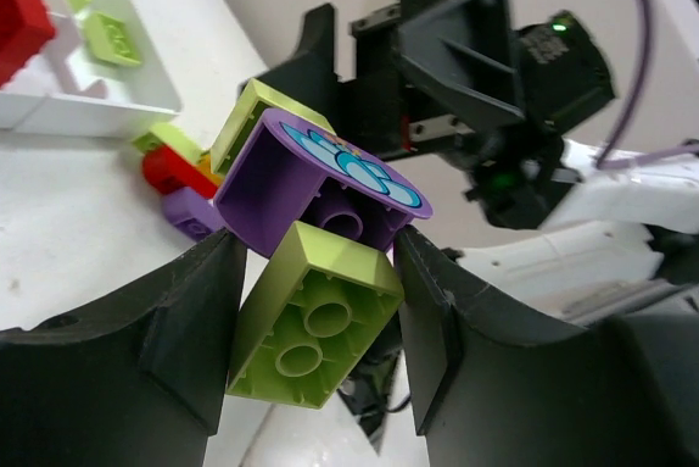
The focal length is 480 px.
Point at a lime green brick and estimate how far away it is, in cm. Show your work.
Pixel: (326, 293)
Endpoints: (264, 399), (357, 244)
Apparent size = sqrt((357 - 264)**2 + (399 - 244)**2) = 181 px
True size ~ 4.9 cm
Depth = focal length * true size / apparent size = 480 * 4.9 / 181 = 13.0 cm
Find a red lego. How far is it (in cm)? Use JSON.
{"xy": [10, 33], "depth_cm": 27.6}
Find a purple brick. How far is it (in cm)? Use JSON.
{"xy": [189, 211], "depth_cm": 37.6}
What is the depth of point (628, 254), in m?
0.47
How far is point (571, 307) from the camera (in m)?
0.75
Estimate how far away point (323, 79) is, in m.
0.27
